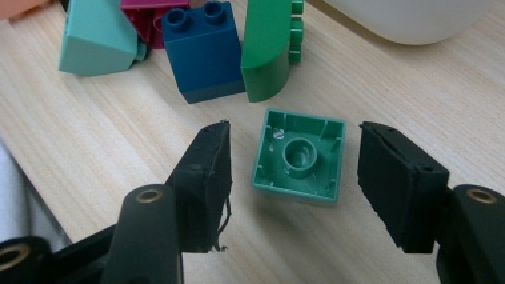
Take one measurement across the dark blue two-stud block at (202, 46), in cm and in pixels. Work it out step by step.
Real size ≈ 4.1 cm
Edges: (193, 8), (214, 98)
Size in the image = √((214 - 193)² + (98 - 8)²) = 92 px
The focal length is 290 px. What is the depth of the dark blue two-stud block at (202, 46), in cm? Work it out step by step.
Depth = focal length · real size / size in the image = 290 · 4.1 / 92 = 12.9 cm
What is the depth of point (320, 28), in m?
0.156
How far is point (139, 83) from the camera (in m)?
0.150
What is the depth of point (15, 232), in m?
0.150
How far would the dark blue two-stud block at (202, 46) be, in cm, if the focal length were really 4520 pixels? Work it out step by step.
Depth = focal length · real size / size in the image = 4520 · 4.1 / 92 = 201.4 cm
